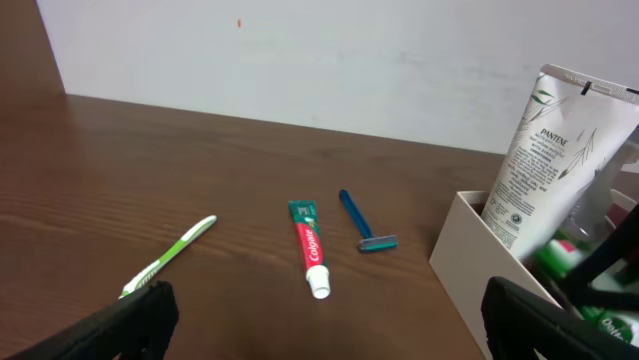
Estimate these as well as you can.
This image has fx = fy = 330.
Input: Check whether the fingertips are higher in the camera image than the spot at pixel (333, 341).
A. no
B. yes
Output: B.
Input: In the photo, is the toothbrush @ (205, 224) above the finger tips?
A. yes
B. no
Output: A.
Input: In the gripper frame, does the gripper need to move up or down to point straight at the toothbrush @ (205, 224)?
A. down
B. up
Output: A.
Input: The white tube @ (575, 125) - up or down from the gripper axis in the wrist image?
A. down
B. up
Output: B.
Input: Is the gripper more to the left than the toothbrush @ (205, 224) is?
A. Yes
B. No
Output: B.
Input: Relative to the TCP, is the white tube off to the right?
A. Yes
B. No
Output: A.
